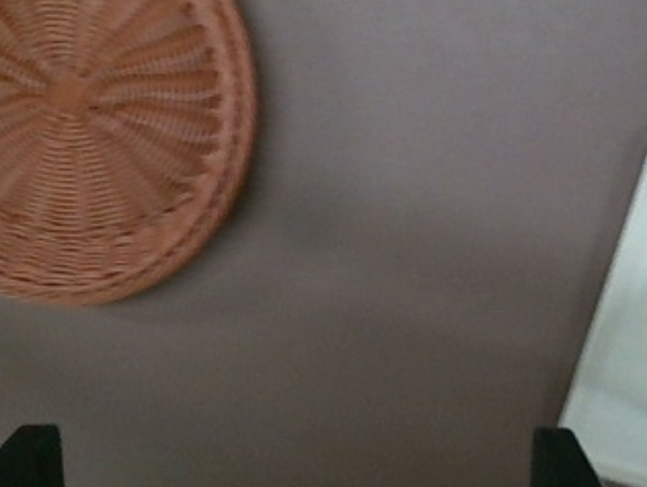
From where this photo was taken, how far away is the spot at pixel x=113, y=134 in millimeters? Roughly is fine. 581 mm
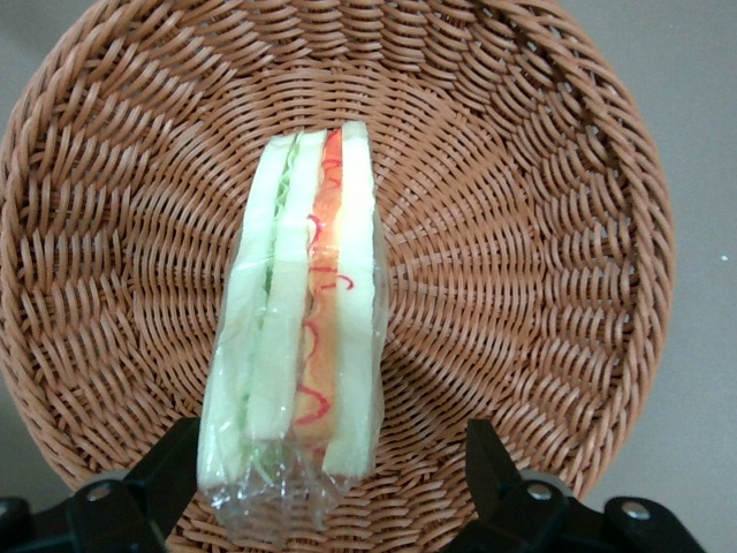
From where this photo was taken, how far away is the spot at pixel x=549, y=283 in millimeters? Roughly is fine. 224 mm
